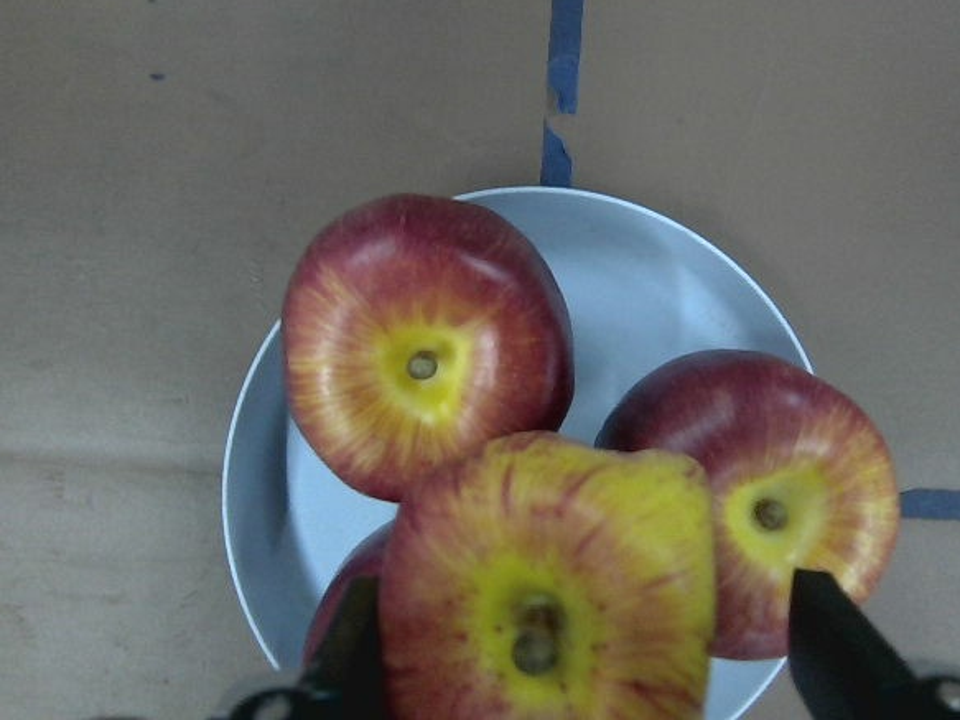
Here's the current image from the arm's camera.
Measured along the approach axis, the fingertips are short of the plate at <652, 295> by 10 cm.
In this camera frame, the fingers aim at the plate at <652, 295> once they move up.
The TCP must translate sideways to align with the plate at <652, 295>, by 3 cm right.
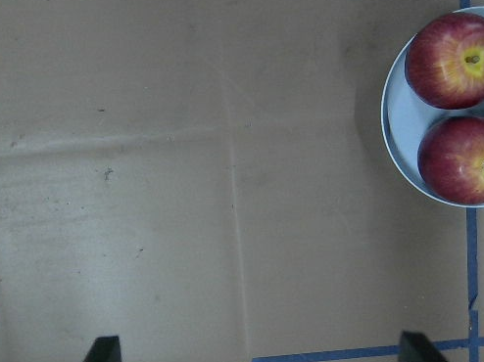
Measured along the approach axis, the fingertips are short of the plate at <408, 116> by 28 cm.
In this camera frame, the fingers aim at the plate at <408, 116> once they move up.
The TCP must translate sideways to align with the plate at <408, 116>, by 16 cm right.
